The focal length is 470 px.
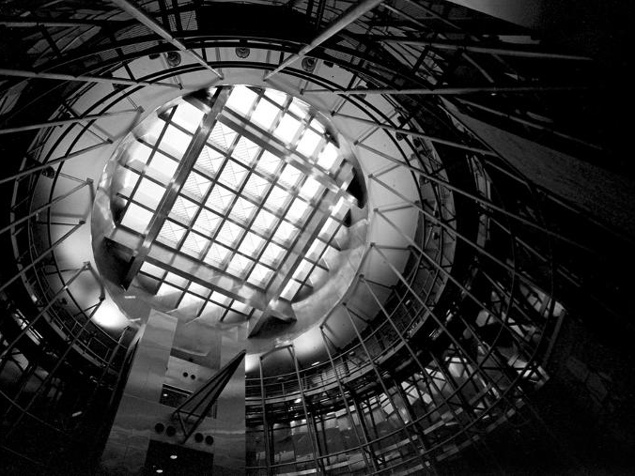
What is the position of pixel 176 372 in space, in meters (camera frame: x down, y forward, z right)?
(6.39, 22.32, -6.73)

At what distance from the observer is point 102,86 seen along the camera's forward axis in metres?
17.2

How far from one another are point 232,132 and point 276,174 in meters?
3.17

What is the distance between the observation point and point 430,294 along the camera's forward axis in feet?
73.8

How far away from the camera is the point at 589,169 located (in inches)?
353

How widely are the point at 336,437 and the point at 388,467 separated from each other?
414cm

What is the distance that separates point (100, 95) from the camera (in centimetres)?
1754

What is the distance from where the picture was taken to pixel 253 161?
958 inches

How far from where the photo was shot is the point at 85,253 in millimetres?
23398

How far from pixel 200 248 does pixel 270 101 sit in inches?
372

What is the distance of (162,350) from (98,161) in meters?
9.40

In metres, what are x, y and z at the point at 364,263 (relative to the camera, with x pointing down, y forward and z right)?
(1.35, 25.11, 2.53)

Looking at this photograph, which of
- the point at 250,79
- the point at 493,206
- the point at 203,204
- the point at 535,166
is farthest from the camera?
the point at 203,204

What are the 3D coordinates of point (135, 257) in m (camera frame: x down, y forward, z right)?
(1.05, 25.07, -9.72)

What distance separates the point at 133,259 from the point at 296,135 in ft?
35.9

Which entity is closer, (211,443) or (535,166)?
(535,166)

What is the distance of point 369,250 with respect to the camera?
80.5ft

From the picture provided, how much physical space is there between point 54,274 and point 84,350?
4.06 m

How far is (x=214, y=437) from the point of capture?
1991cm

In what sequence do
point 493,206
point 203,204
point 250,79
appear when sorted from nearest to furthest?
1. point 493,206
2. point 250,79
3. point 203,204

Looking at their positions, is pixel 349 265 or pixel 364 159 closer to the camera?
pixel 364 159

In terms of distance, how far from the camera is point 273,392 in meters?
27.6

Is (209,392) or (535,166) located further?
(209,392)
